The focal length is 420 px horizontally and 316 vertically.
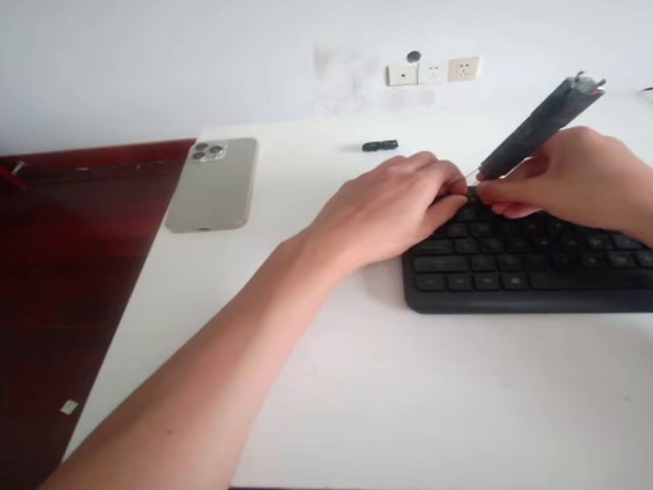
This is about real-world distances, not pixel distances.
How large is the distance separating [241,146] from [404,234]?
264 mm

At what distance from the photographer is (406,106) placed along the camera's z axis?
125.6 centimetres

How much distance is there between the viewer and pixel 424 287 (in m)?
0.308

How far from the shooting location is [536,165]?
316mm

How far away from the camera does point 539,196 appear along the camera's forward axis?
0.266m

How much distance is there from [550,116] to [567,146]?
3.4 centimetres

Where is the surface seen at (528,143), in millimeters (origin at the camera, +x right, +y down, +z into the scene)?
(135, -89, 267)

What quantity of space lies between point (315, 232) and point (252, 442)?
174 mm

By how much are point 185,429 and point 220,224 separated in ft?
0.745

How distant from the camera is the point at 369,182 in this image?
0.307 metres

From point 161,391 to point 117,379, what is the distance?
3.88 inches

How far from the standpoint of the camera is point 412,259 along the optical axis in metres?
0.322

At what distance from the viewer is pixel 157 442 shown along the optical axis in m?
0.229

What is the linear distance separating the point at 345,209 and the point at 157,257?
7.79 inches

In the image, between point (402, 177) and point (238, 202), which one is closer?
point (402, 177)

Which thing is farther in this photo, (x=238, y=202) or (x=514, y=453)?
(x=238, y=202)

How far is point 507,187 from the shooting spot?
0.287 m

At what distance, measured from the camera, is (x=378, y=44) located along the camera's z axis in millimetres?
1138

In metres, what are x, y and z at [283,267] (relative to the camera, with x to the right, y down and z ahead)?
(-0.028, 0.019, 0.276)

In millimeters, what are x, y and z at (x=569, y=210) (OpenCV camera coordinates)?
(153, -29, 255)
